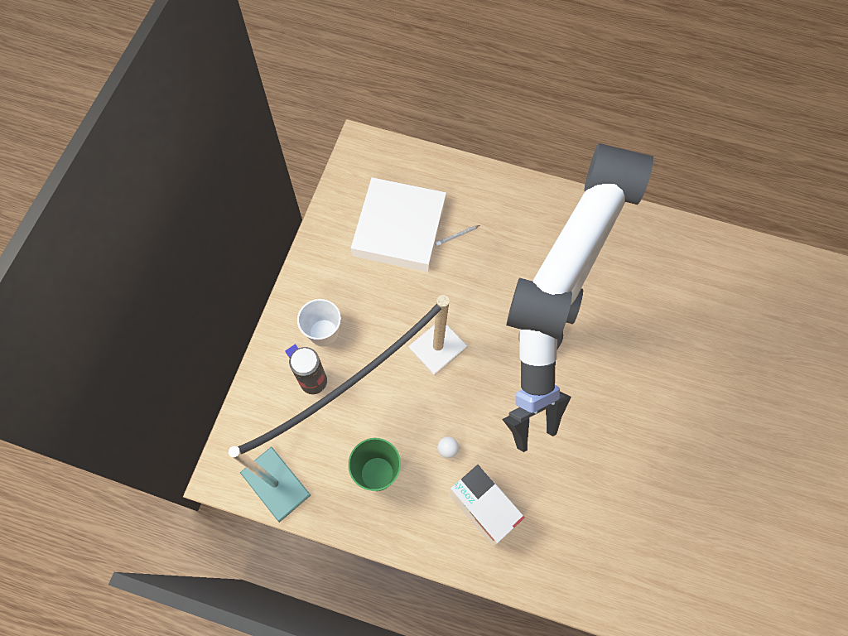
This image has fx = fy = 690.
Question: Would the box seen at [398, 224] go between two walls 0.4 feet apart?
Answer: nope

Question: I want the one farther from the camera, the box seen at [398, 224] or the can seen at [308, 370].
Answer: the box

